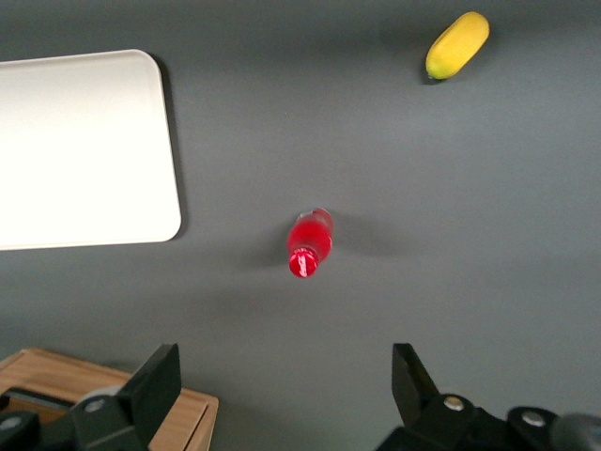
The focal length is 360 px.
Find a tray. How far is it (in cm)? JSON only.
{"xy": [84, 150], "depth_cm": 52.4}
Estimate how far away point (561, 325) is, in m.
0.537
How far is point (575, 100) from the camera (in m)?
0.472
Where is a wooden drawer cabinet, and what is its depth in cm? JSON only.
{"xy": [70, 374], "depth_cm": 56.0}
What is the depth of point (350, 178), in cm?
51.1
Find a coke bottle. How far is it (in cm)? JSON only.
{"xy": [310, 243], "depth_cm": 37.5}
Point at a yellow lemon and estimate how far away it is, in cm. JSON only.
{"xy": [457, 43], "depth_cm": 42.2}
